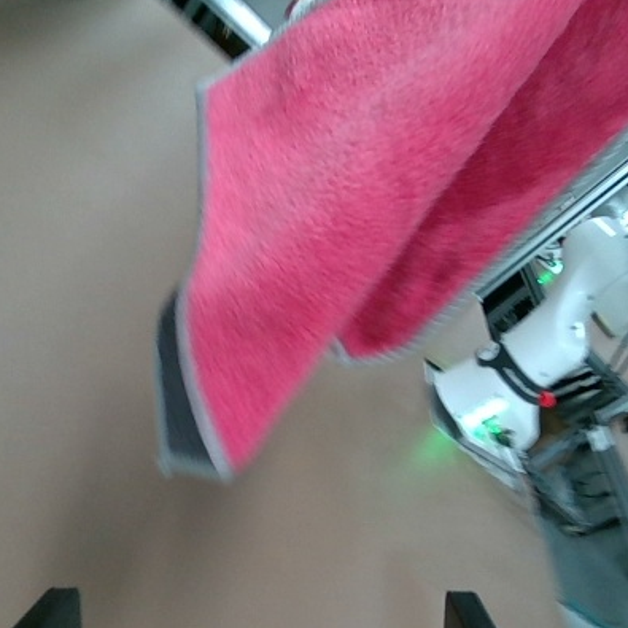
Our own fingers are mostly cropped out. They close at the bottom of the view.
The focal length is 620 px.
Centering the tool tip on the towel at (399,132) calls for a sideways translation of 4.9 centimetres right.
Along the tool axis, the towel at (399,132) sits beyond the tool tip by 10.1 centimetres.
